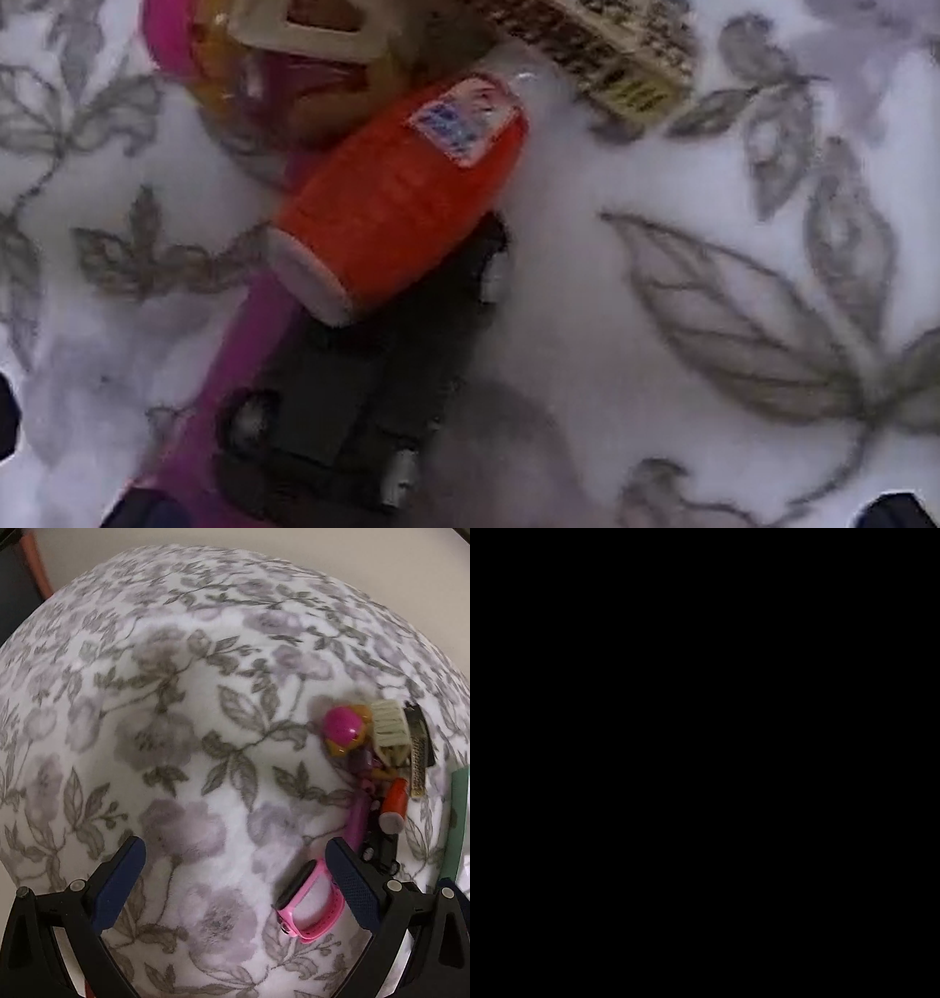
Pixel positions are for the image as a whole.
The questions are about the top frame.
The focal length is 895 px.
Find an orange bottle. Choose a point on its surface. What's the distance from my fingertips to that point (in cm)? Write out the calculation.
Where the fingertips would meet: pixel (520, 494), depth ≈ 12.9 cm
Orange bottle: pixel (404, 193), depth ≈ 15.2 cm
Ahead = object depth − fingertip depth = 15.2 − 12.9 = 2.3 cm
Right of the fingertips ≈ -2.0 cm
Down from the fingertips ≈ -4.6 cm
Total distance = √(ahead² + right² + down²) = √(2.3² + (-2.0)² + (-4.6)²) = 5.5 cm
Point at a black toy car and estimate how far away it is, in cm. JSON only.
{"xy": [352, 399], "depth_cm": 14.5}
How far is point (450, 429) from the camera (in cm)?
17.0
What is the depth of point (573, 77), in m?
0.169
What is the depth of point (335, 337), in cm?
15.2
